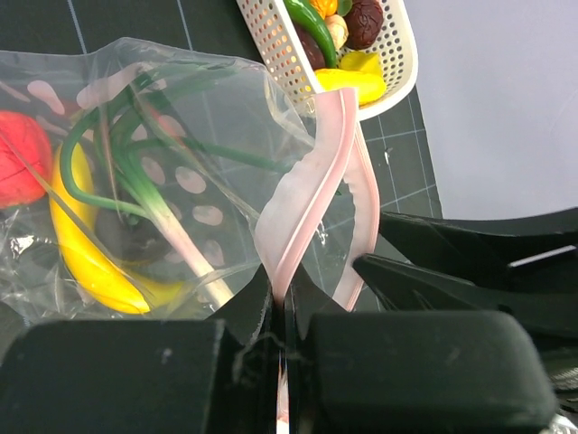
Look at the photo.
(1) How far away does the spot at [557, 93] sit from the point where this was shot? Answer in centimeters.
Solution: Roughly 56.0 centimetres.
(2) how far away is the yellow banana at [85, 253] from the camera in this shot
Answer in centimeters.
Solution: The depth is 28.1 centimetres.
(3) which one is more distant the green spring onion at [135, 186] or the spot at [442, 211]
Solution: The spot at [442, 211] is deeper.
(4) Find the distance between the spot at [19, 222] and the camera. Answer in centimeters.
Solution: Approximately 27.2 centimetres.
